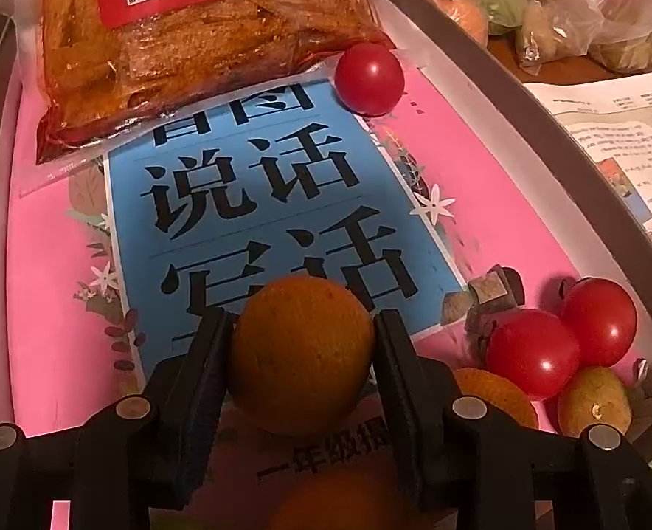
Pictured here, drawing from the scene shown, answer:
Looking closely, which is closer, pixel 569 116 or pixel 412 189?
pixel 412 189

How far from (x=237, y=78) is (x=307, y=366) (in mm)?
138

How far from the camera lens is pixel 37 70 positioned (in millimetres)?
167

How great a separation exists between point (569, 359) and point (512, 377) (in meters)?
0.019

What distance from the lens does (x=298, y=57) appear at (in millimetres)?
194

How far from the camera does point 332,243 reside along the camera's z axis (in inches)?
6.43

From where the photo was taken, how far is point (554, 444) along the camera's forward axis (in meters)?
0.075

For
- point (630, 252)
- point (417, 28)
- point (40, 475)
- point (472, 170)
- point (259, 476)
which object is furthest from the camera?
point (417, 28)

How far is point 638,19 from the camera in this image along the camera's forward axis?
21.9 cm

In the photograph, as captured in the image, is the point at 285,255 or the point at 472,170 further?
the point at 472,170

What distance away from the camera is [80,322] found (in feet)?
0.458

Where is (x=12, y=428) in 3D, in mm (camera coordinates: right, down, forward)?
(-58, 33, 67)

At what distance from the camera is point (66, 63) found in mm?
163

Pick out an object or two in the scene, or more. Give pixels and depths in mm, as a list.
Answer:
- small yellow-green fruit (594, 401): 114 mm
- lone tomato (369, 79): 182 mm

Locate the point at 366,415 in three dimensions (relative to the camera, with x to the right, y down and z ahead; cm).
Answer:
(1.2, 4.6, 13.3)

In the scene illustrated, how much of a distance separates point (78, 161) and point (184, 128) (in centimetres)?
5.0

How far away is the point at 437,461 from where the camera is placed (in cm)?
7.5

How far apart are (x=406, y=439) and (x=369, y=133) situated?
143mm
